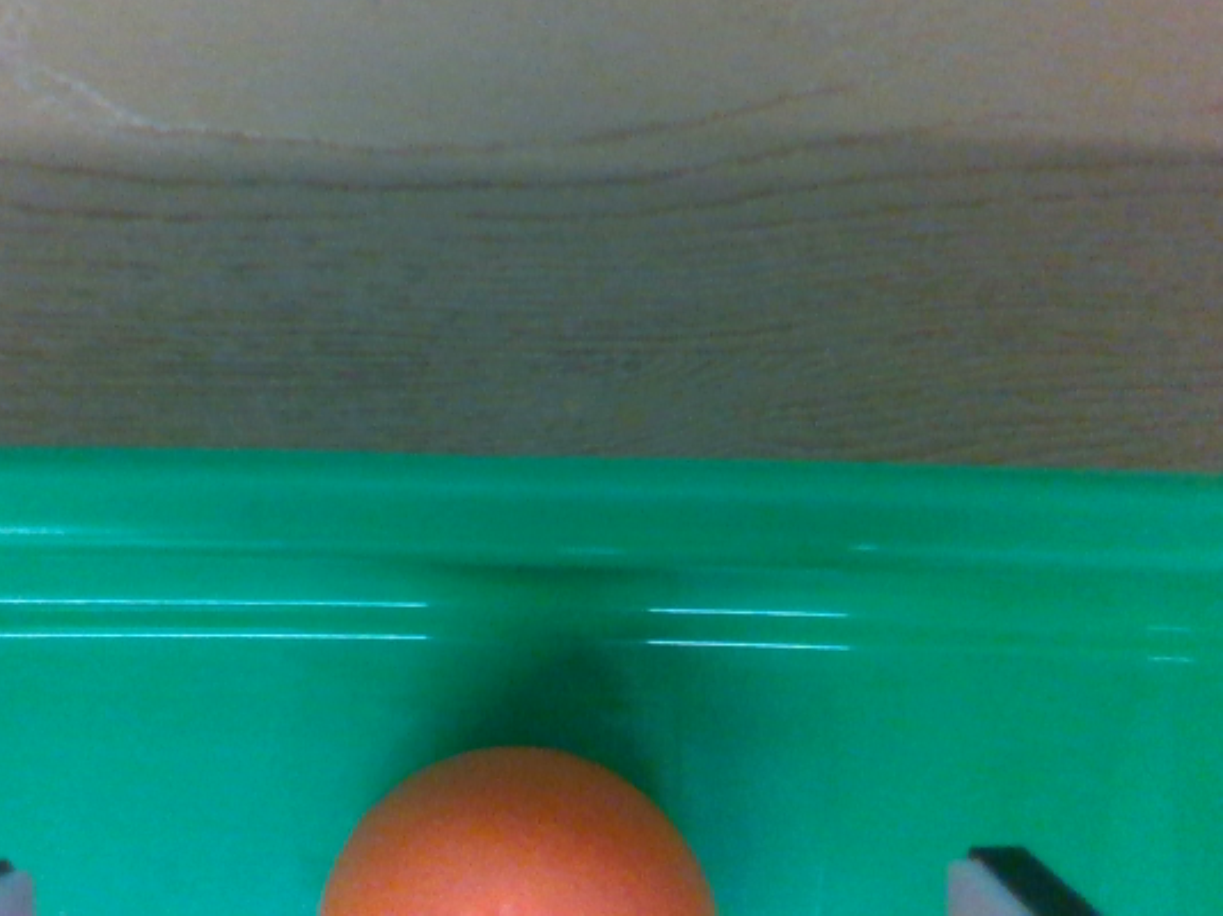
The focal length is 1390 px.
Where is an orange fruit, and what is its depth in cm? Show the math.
Position in the image: (518, 843)
Endpoints: (356, 831), (676, 831)
Size in pixels = 676 − 356 = 320 px
True size ≈ 5.6 cm
Distance from the camera = focal length × true size ÷ size in pixels = 1390 × 5.6 ÷ 320 = 24.3 cm
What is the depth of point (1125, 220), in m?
0.304
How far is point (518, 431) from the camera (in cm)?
30.3
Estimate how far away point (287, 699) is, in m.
0.293
